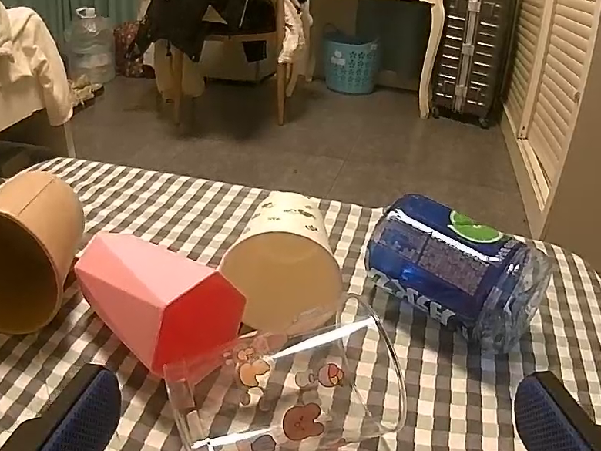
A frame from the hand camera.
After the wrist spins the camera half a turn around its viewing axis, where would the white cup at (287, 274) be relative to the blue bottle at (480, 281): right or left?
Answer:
Right.
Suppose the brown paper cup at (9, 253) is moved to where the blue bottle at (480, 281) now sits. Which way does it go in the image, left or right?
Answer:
Right.
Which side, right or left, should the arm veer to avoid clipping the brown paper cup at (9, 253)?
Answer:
Right.
